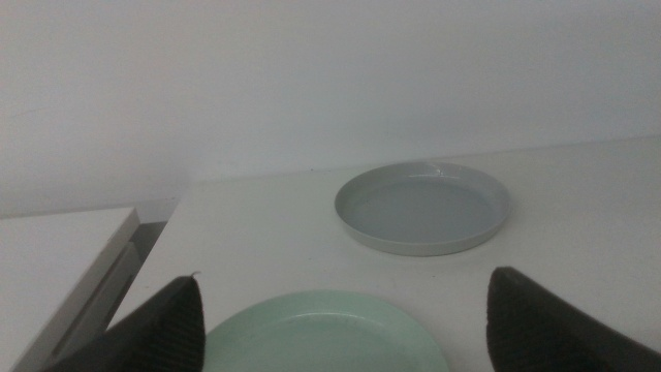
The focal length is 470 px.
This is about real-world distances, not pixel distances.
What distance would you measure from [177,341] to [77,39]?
588mm

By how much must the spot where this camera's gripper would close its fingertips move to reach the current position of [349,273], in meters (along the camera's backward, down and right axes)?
(-0.305, 0.049, 0.009)

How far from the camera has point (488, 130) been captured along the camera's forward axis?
2.067ft

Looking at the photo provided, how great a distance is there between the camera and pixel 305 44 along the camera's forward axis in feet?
1.901

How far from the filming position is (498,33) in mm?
574

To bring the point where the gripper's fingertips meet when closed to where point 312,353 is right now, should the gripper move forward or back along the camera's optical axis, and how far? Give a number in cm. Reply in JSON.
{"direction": "forward", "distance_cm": 22.2}

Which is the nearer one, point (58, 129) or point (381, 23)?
point (381, 23)

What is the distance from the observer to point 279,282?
424 millimetres

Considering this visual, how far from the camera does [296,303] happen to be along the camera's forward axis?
37.6 cm

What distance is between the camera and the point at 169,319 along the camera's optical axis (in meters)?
0.096

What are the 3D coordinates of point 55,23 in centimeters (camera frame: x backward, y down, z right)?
(-56.2, -19.8, -33.6)

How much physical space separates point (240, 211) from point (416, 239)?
0.218 meters

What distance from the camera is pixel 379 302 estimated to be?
1.188 feet

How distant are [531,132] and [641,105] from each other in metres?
0.144

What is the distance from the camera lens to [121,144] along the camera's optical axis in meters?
0.631

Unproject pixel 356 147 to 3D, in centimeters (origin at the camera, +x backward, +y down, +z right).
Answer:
(-63.9, -5.6, 2.9)

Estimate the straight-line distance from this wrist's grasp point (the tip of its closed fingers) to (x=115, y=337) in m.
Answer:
0.055

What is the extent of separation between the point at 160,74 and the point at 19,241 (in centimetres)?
25.5

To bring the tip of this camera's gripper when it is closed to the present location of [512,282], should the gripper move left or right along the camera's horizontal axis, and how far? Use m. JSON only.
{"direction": "right", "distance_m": 0.036}

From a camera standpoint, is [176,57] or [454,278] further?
[176,57]

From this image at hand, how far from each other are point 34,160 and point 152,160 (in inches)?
6.25

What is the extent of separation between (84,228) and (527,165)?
53.5cm

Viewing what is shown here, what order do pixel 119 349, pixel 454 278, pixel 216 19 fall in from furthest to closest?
pixel 216 19 > pixel 454 278 > pixel 119 349

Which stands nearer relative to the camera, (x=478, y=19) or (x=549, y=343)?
(x=549, y=343)

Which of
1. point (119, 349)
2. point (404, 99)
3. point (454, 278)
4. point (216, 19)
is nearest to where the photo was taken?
point (119, 349)

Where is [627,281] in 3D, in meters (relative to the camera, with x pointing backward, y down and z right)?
(-0.372, 0.074, 0.231)

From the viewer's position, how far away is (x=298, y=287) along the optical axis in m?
0.413
